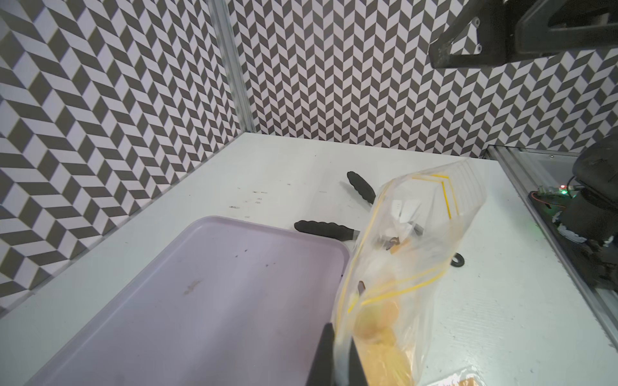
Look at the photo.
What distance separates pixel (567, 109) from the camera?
49.4cm

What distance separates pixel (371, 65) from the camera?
54.8cm

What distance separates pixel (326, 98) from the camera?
62.8cm

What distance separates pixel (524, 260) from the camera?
31.7cm

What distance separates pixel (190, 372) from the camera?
22.2cm

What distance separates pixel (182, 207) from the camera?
41.2cm

